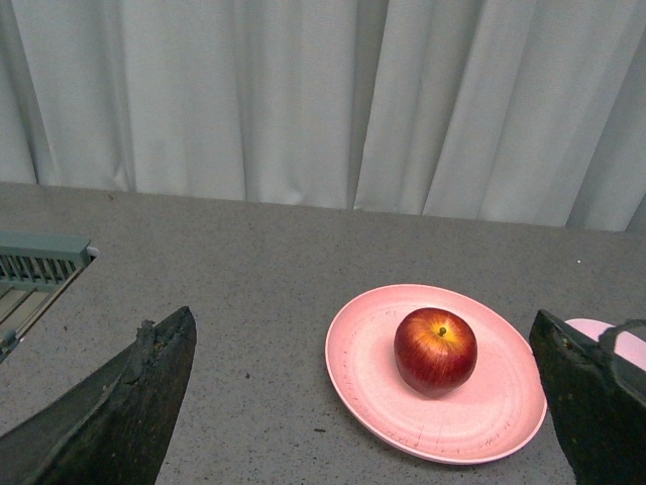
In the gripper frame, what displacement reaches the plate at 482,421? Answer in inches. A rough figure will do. 6 in right, 11 in down, 7 in forward.
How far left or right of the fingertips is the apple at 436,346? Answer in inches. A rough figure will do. 4 in right.
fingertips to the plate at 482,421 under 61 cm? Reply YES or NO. YES.
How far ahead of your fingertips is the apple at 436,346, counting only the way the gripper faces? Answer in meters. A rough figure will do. Roughly 0.20 m.
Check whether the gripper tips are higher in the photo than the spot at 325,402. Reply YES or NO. YES.
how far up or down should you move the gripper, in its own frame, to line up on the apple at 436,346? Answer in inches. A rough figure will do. 8 in down.
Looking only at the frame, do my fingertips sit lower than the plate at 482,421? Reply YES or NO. NO.
